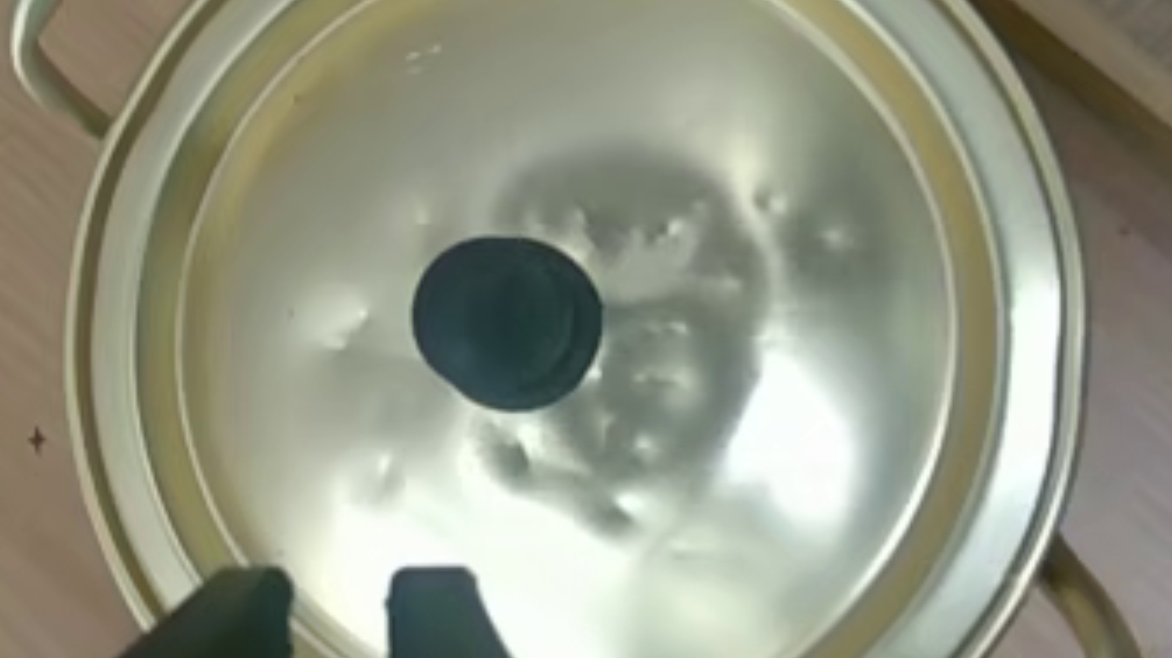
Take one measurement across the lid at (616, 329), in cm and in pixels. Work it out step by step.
Actual size: about 16.8 cm
Edge pixels: (79, 284), (1079, 368)
Apparent size = sqrt((1079 - 79)^2 + (368 - 284)^2) = 1004 px
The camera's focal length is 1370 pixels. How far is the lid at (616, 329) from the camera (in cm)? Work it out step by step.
Distance from the camera = focal length * actual size / apparent size = 1370 * 16.8 / 1004 = 22.9 cm
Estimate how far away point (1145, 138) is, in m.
0.263
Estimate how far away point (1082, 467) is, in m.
0.271
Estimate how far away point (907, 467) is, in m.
0.212
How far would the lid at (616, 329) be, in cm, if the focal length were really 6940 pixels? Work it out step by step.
Distance from the camera = focal length * actual size / apparent size = 6940 * 16.8 / 1004 = 116.1 cm
